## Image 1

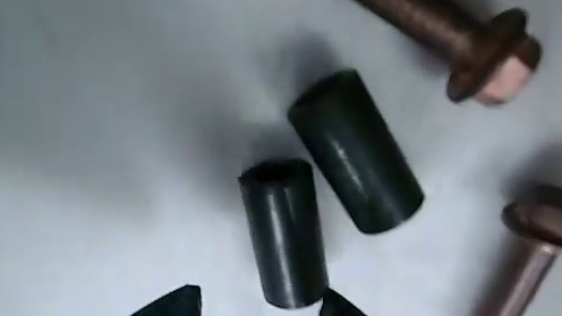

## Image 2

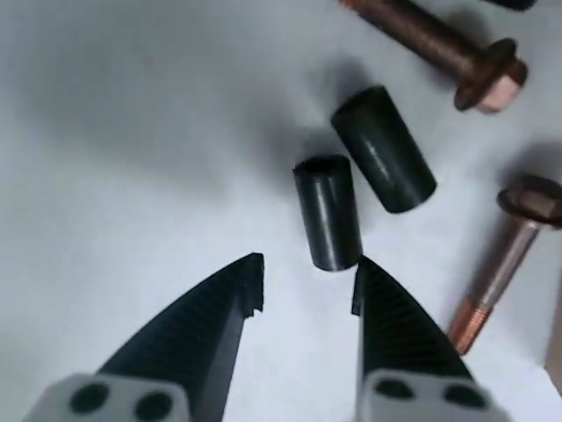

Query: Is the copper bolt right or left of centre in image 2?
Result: right
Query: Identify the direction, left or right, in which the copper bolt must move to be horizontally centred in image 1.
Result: left
